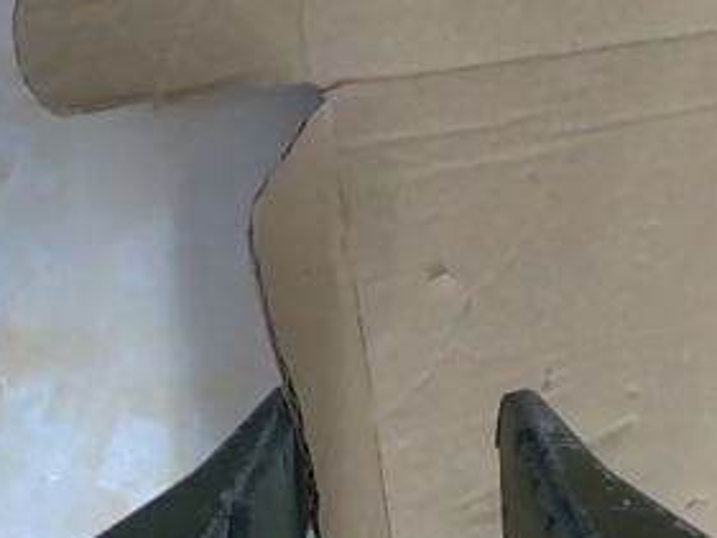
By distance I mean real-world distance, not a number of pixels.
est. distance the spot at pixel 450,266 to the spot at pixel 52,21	0.084 m
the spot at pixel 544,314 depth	0.204 m
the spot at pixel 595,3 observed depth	0.194 m
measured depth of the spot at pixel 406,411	0.194 m
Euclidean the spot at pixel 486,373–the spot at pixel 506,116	0.051 m
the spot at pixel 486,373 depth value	0.200 m
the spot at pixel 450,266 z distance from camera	0.194 m
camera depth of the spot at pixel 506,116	0.193 m
